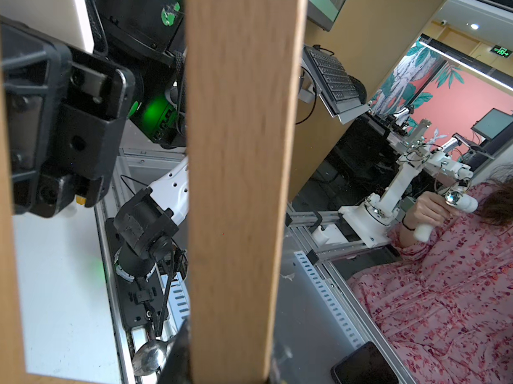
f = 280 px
> Before approaching the easel at (x=243, y=139), how far must I move horizontally and vertically to be lined up in mm? No need to be exact.
3 millimetres right, then 67 millimetres up
